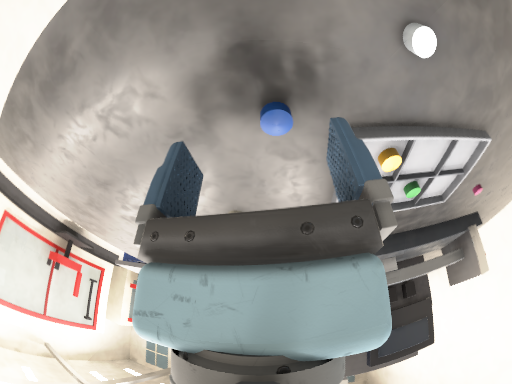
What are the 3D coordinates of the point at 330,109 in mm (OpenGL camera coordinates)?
(62, 69, -144)

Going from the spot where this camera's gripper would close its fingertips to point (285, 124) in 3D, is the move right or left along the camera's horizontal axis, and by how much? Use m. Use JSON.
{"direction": "right", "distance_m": 0.022}

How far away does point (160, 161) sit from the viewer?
0.646 ft

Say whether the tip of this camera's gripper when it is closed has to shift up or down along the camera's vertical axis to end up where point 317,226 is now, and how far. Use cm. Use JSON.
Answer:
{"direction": "down", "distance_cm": 4.1}

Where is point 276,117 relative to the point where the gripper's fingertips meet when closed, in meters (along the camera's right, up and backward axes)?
(0.014, 0.027, -0.011)

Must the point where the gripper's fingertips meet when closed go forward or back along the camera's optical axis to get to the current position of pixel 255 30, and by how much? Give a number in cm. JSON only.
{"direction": "back", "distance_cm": 3.4}

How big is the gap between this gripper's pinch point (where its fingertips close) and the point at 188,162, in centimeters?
4.9

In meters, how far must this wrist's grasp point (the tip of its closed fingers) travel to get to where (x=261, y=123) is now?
0.030

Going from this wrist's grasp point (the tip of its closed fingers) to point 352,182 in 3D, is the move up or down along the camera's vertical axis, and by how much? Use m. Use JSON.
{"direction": "down", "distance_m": 0.025}

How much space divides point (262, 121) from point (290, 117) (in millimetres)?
22

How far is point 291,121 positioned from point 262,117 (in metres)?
0.023

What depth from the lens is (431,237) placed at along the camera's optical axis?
0.350 metres

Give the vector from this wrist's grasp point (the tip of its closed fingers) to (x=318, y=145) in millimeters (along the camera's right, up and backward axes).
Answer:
(59, 16, -50)

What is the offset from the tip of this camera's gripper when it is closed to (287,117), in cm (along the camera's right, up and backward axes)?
(2.3, 2.8, -1.2)

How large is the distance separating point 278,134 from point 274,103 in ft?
0.086

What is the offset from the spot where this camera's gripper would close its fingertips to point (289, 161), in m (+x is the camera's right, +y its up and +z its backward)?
(0.033, 0.003, -0.070)

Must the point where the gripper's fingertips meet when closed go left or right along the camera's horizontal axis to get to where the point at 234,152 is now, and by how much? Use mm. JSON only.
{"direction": "left", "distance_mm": 23}

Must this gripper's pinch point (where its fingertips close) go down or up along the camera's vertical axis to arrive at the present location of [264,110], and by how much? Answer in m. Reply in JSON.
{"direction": "up", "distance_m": 0.034}

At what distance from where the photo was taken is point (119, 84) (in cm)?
11.6

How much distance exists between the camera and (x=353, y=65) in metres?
0.109
